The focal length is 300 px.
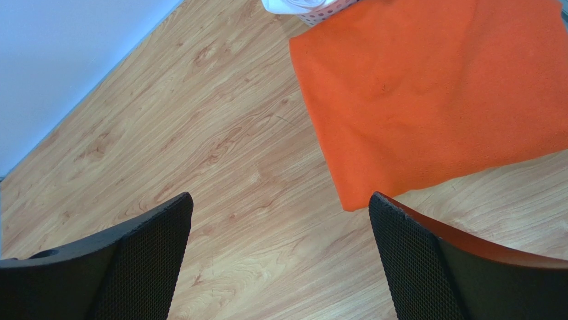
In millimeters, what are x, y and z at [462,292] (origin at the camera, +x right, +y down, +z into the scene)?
(43, 32, 71)

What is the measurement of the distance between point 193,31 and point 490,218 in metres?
0.545

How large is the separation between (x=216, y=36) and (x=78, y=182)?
1.453ft

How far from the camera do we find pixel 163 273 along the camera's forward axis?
110mm

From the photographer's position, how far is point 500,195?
0.288m

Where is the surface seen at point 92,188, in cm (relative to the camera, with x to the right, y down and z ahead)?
(-39.9, 6.0, 61.1)

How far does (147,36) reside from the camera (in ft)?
2.027

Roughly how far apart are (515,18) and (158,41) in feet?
1.925

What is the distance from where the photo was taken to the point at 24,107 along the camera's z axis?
682mm

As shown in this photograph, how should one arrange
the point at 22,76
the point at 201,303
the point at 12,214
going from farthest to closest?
the point at 12,214, the point at 22,76, the point at 201,303

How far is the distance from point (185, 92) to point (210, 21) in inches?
5.41

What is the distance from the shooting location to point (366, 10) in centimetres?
32.1

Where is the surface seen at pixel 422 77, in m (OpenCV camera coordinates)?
(0.128, -0.076, 0.271)

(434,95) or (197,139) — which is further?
(197,139)

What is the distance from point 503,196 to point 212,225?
365 mm

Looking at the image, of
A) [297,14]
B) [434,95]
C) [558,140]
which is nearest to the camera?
[558,140]

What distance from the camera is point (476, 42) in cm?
24.5

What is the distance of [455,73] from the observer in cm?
25.3

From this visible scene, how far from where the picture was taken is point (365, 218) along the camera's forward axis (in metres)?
0.345

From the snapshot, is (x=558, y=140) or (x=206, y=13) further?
(x=206, y=13)

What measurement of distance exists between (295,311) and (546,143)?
30.6 centimetres

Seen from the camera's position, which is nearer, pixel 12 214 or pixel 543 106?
pixel 543 106

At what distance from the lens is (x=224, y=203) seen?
1.459 ft
